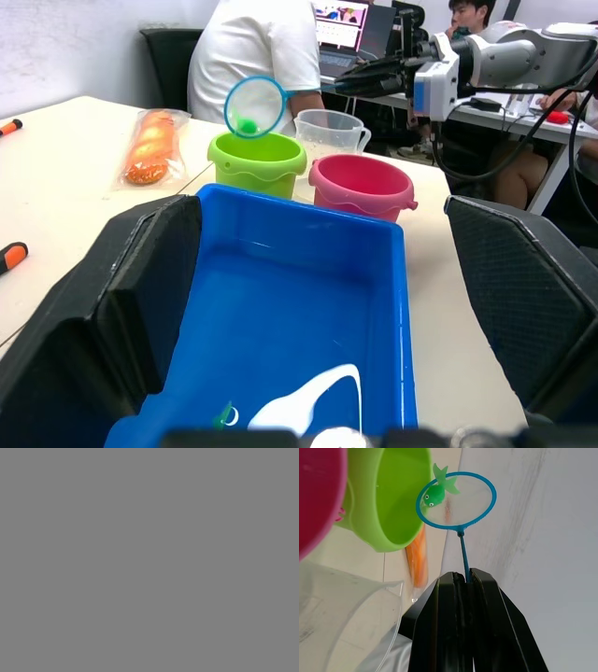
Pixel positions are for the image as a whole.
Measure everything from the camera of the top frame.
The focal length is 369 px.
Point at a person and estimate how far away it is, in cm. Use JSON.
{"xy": [258, 58], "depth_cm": 94.3}
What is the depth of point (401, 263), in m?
0.287
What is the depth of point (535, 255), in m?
0.064
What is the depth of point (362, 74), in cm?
41.0
